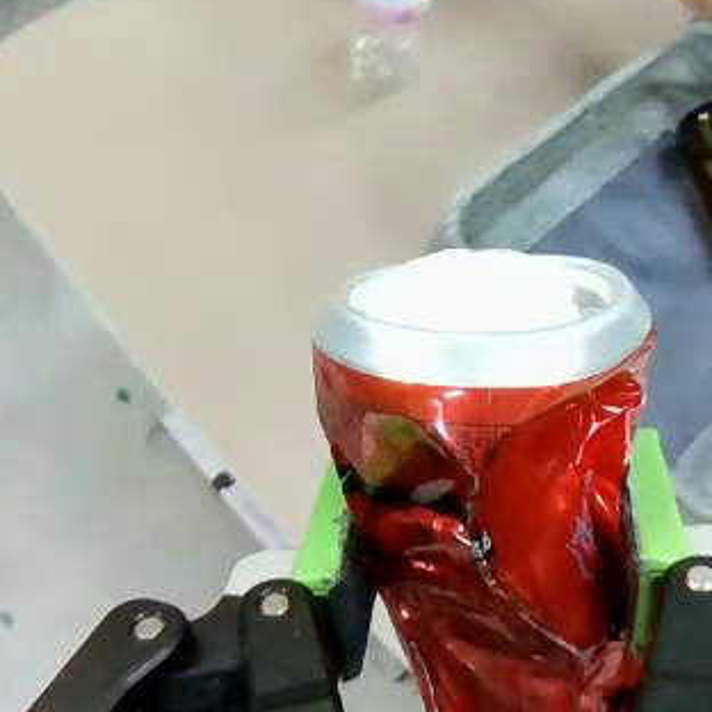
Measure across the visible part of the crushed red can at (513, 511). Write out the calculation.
True size ~ 4.1 cm
Endpoints: (350, 511), (628, 511)
Size in the image = 628 - 350 = 278 px
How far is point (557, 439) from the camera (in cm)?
10.7
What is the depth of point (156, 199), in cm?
51.2
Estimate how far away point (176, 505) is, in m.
1.312
